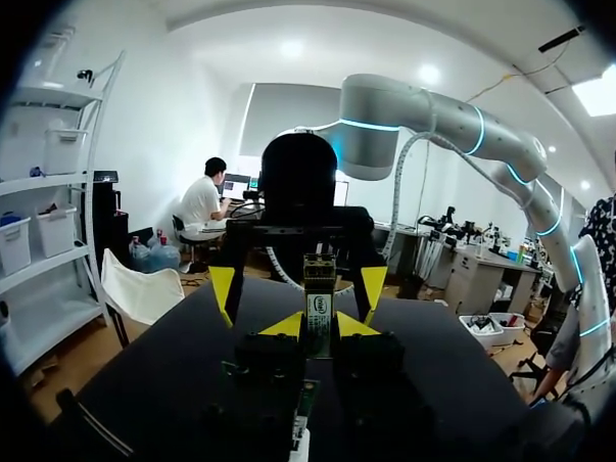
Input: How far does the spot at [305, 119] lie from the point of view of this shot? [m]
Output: 2.716 meters
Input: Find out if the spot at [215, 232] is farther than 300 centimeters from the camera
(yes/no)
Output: No
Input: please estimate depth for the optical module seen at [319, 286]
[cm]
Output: 10.3 centimeters
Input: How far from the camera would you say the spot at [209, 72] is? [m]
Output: 2.137 meters
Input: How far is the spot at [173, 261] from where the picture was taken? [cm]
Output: 155.7 centimeters
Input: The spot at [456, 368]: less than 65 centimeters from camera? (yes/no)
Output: Yes
